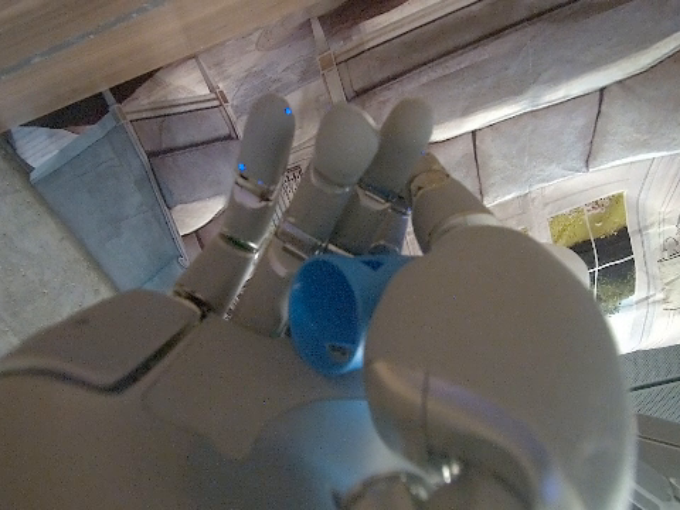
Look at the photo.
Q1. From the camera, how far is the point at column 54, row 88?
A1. 38.4 cm

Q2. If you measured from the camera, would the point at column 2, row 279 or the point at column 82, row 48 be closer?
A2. the point at column 82, row 48

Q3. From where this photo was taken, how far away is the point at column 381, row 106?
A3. 52.7 cm

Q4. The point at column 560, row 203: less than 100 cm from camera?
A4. yes

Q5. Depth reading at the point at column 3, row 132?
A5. 51.7 cm

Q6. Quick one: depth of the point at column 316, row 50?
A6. 51.5 cm

